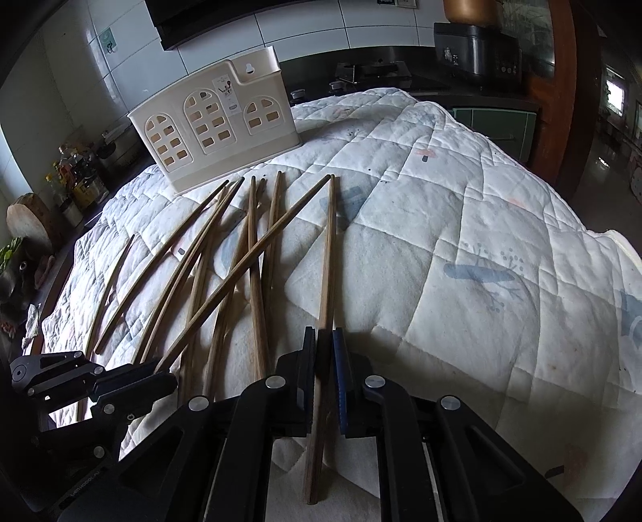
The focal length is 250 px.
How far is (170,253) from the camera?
0.214 metres

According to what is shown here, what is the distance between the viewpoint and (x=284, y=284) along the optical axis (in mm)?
161

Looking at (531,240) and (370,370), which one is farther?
(531,240)

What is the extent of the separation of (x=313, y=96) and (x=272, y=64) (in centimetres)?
41.2

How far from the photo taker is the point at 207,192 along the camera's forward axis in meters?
0.272

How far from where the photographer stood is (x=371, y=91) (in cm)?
41.7

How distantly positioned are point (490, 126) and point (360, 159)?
62.6 centimetres

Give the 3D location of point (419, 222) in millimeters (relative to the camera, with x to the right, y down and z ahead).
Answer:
(73, -37, 168)

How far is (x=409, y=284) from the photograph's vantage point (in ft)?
0.459

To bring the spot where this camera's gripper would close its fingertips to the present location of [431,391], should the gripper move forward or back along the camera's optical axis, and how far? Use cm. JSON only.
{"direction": "back", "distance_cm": 2.8}

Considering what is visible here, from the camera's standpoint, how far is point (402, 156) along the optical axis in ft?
0.745

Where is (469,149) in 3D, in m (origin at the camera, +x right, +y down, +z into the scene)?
(0.170, -0.141, 0.217)

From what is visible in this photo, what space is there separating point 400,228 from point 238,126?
0.224m

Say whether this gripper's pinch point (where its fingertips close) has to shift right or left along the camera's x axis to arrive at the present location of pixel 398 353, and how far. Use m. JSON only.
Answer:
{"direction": "right", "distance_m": 0.039}

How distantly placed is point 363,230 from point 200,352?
140 mm

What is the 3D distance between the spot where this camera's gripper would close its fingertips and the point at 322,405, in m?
0.034

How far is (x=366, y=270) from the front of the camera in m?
0.153

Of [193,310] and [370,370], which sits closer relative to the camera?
[370,370]

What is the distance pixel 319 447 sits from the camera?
96 mm

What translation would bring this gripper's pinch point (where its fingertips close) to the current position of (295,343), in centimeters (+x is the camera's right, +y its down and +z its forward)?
(-1.4, 0.3, 0.4)

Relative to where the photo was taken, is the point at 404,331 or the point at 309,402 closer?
the point at 309,402

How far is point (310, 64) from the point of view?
0.721 metres

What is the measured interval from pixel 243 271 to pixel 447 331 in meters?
0.133

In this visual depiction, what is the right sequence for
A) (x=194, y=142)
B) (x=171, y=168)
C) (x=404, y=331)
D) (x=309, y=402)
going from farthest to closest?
(x=171, y=168) → (x=194, y=142) → (x=404, y=331) → (x=309, y=402)

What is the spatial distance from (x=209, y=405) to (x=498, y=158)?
0.322 metres

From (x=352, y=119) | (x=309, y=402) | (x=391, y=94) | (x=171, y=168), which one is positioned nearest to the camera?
(x=309, y=402)

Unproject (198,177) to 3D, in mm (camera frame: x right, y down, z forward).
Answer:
(-163, -128, 283)
